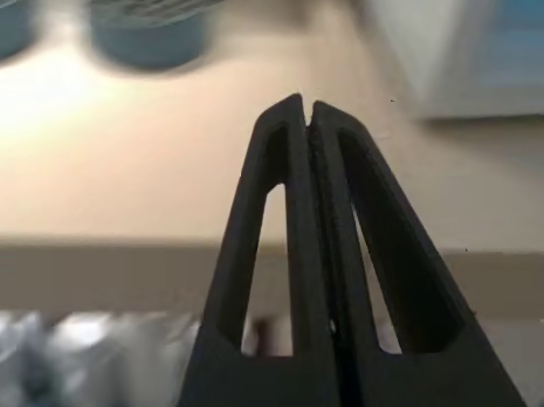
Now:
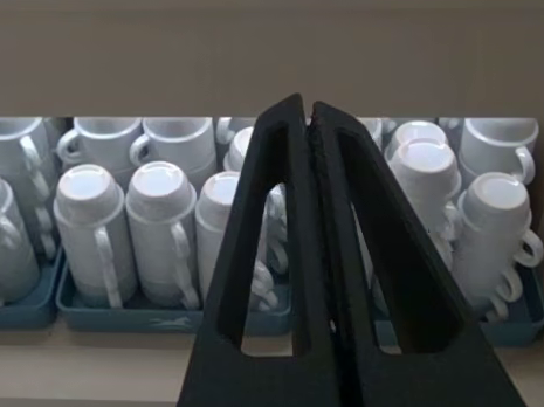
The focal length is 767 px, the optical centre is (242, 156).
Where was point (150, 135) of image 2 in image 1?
out of view
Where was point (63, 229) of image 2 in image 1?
out of view
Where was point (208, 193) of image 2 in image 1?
out of view
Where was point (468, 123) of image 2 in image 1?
hidden
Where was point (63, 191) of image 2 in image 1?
out of view
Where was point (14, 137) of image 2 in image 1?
out of view
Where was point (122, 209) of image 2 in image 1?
out of view
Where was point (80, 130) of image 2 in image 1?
out of view
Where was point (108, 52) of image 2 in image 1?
out of view
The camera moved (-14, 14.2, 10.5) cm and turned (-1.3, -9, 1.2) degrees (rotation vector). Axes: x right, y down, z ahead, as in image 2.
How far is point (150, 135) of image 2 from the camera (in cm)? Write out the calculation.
Match in image 1: out of view, so can't triangulate
Depth ≈ 80.6 cm
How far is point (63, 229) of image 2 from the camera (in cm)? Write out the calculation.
Match in image 1: out of view, so can't triangulate
Depth ≈ 79.5 cm
